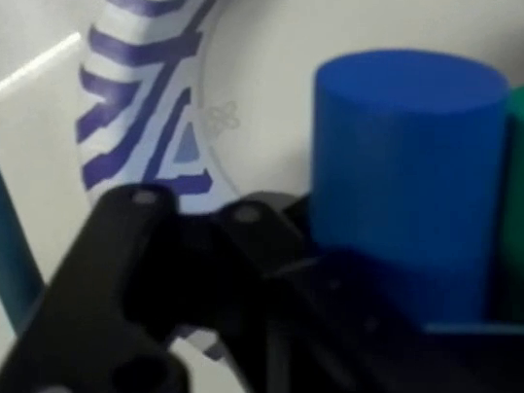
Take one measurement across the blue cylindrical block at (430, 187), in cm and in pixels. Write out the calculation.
Actual size ≈ 3.1 cm
Edge pixels: (312, 179), (498, 193)
Apparent size = sqrt((498 - 312)^2 + (193 - 179)^2) = 187 px
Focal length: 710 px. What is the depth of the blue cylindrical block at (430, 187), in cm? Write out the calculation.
Depth = focal length * actual size / apparent size = 710 * 3.1 / 187 = 11.8 cm
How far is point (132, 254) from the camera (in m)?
0.110
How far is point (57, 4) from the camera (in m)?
0.177
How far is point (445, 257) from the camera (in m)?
0.114
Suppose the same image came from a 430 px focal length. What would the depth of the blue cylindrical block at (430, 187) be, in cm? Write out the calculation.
Depth = focal length * actual size / apparent size = 430 * 3.1 / 187 = 7.1 cm
